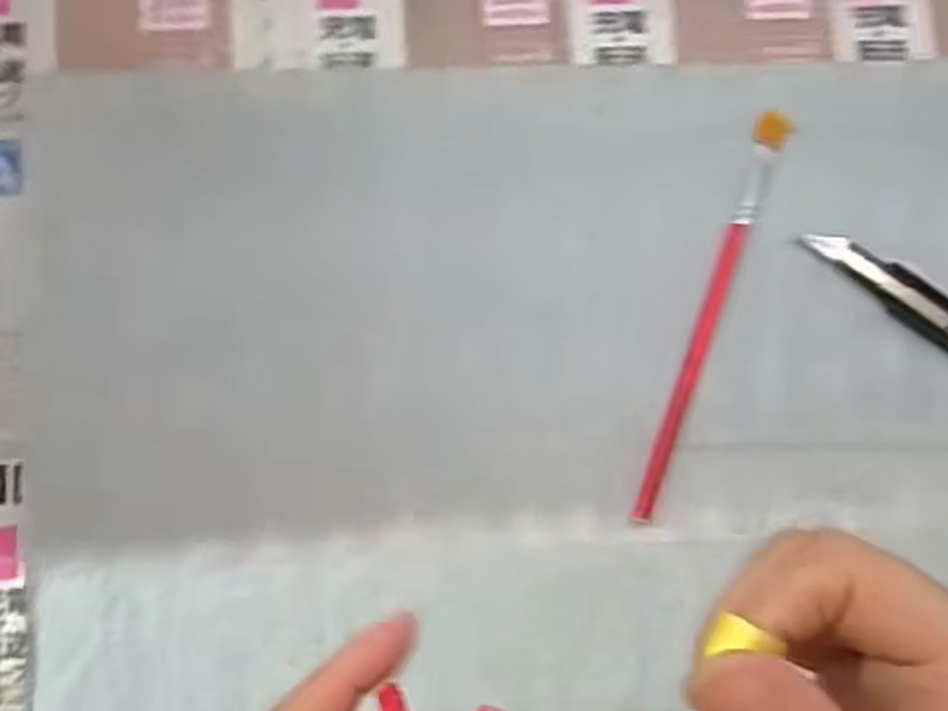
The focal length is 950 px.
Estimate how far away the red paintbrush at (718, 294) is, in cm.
32.4
